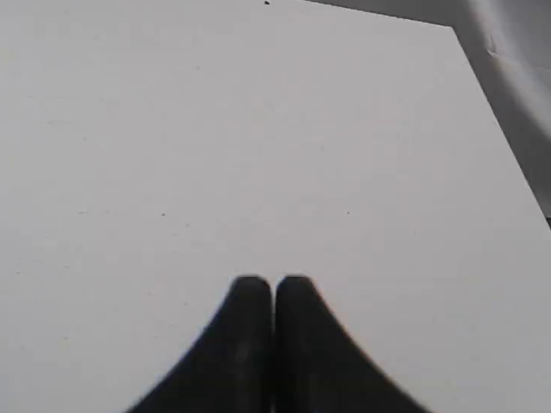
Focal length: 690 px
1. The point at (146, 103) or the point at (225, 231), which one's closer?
The point at (225, 231)
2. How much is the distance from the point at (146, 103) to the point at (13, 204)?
Approx. 10.7 cm
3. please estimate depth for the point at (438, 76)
Approx. 47.7 cm
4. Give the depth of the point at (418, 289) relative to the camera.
Approx. 32.4 cm
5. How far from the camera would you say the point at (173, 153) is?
Approx. 36.4 cm
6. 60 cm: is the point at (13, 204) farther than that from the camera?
No
